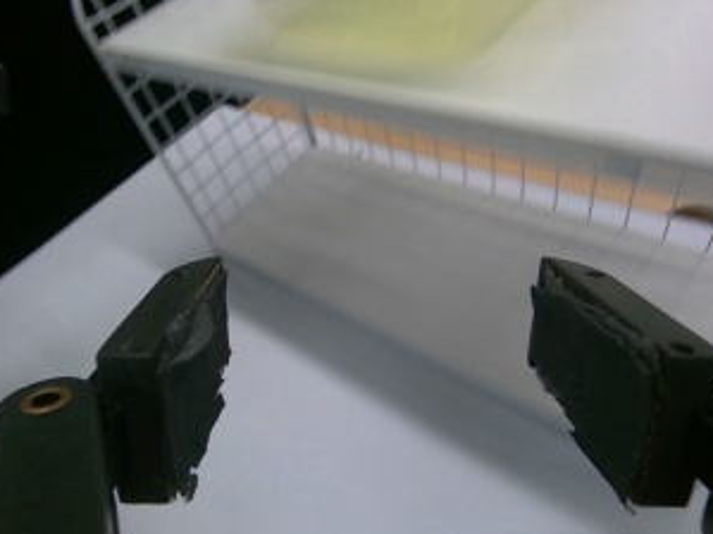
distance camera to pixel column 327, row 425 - 13.6 in
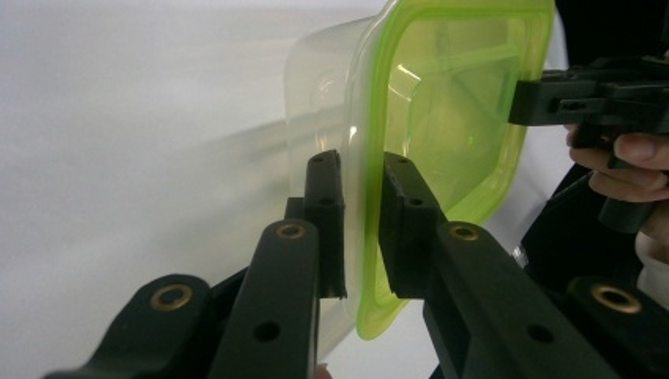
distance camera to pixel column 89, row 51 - 4.7 in
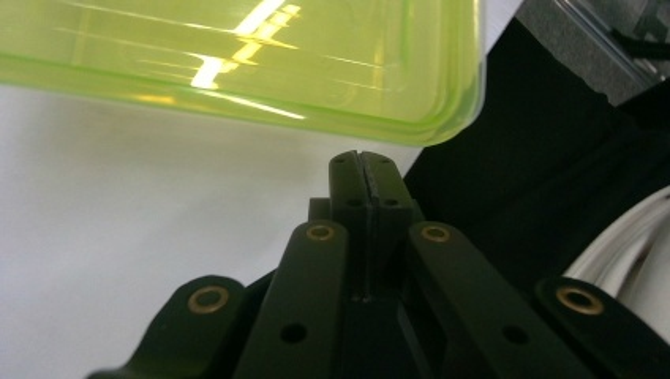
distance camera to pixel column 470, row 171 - 11.5 in
